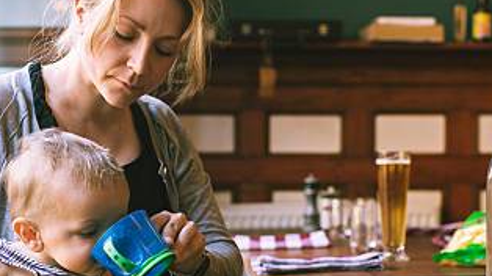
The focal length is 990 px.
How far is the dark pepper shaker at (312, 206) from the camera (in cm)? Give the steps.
Edge pixels: (311, 173), (311, 231)
Actual size ≈ 18.1 cm
Size in pixels = 231 - 173 = 58 px
Depth = focal length · actual size / size in pixels = 990 · 18.1 / 58 = 308.9 cm
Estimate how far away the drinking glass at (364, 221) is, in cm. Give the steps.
Edge pixels: (364, 198), (364, 252)
Actual size ≈ 13.3 cm
Size in pixels = 252 - 198 = 54 px
Depth = focal length · actual size / size in pixels = 990 · 13.3 / 54 = 243.8 cm
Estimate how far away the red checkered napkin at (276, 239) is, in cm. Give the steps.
Edge pixels: (235, 244), (329, 239)
Actual size ≈ 22.7 cm
Size in pixels = √((329 - 235)² + (244 - 239)²) = 94 px
Depth = focal length · actual size / size in pixels = 990 · 22.7 / 94 = 239.1 cm
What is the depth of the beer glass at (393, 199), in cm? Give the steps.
Edge pixels: (393, 150), (393, 261)
Actual size ≈ 23.4 cm
Size in pixels = 261 - 150 = 111 px
Depth = focal length · actual size / size in pixels = 990 · 23.4 / 111 = 208.7 cm
